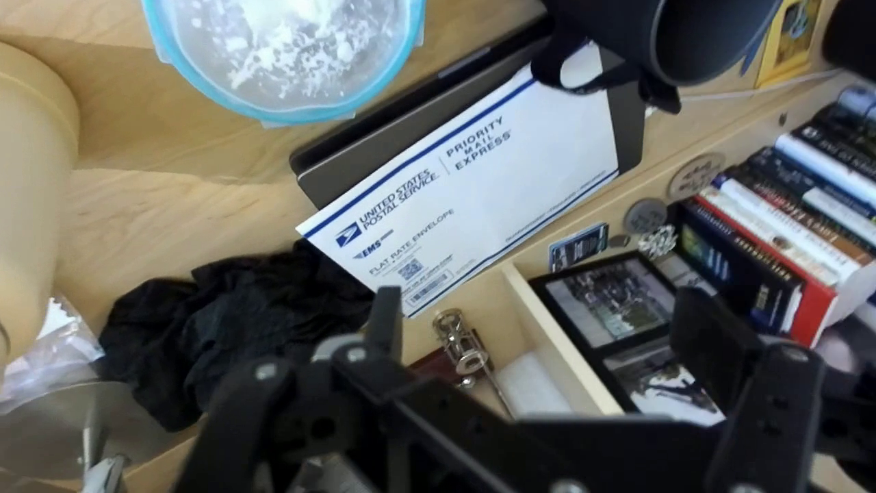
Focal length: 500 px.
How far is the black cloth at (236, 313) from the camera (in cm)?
45.5
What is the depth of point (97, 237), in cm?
41.8
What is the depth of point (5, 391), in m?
0.456
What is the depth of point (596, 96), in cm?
49.5
